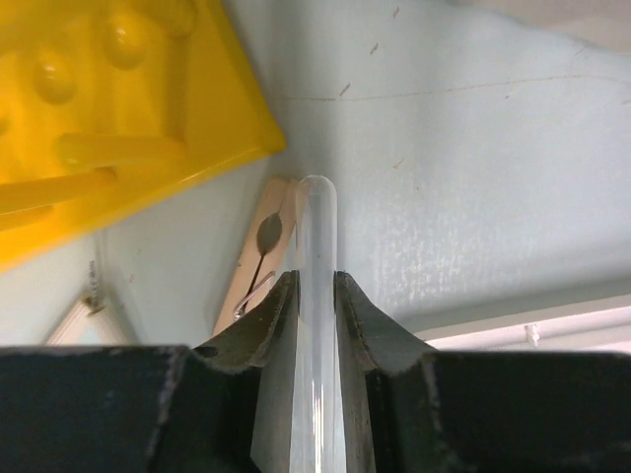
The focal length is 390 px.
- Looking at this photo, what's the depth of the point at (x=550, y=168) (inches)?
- 6.4 inches.
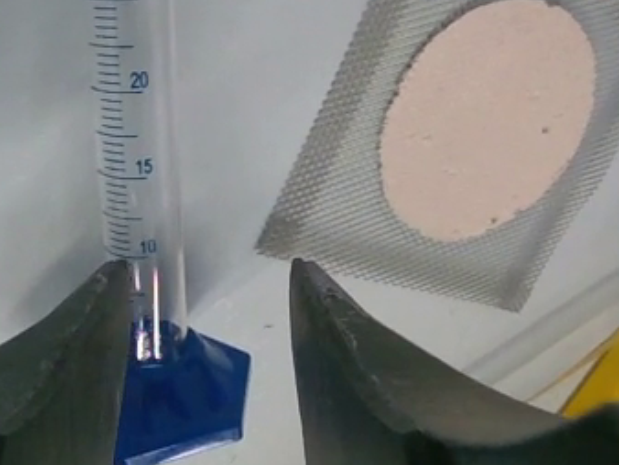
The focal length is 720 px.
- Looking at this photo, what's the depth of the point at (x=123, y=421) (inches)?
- 6.6 inches.
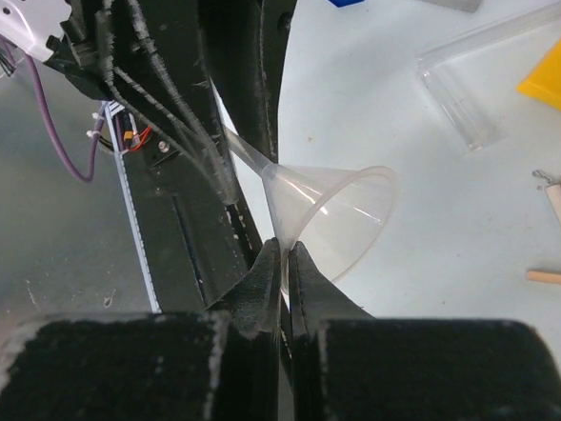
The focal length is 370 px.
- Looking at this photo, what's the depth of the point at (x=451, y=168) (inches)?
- 13.2 inches.
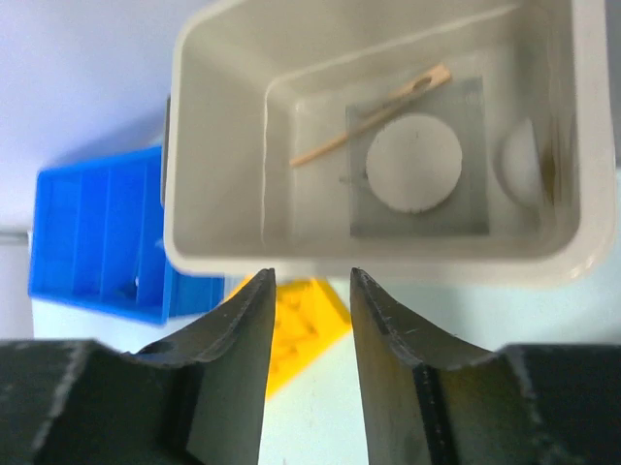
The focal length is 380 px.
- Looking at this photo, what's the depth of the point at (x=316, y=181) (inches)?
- 15.6 inches.
